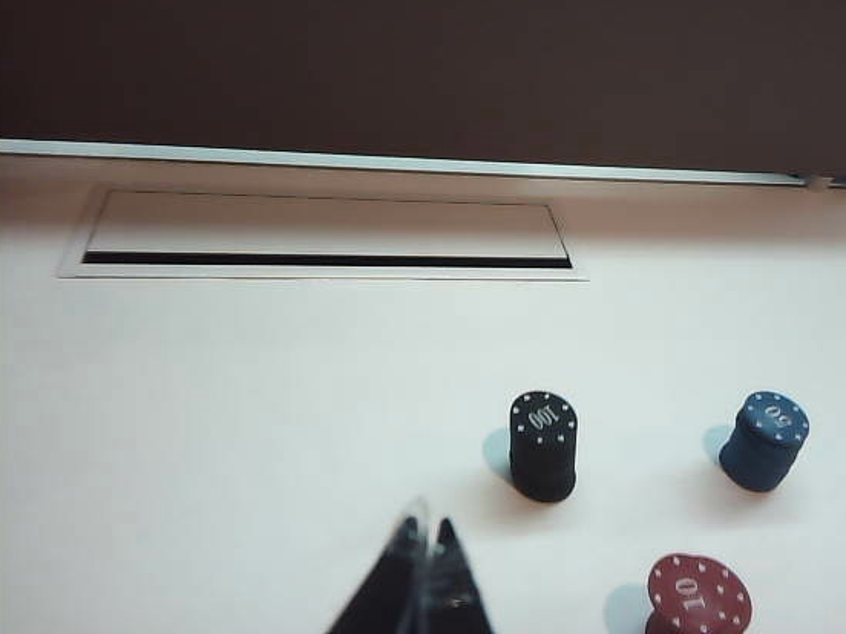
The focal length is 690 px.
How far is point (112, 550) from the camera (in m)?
0.35
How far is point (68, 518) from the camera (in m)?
0.36
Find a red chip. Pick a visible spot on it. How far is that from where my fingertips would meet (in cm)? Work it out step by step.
Where the fingertips would meet: at (424, 547), depth ≈ 9.5 cm
Red chip: at (698, 591), depth ≈ 32.7 cm
Ahead = object depth - fingertip depth = 32.7 - 9.5 = 23.2 cm
Right of the fingertips ≈ 10.5 cm
Down from the fingertips ≈ 11.3 cm
Distance = sqrt(ahead^2 + right^2 + down^2) = sqrt(23.2^2 + 10.5^2 + 11.3^2) = 27.9 cm
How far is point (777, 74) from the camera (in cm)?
64.2
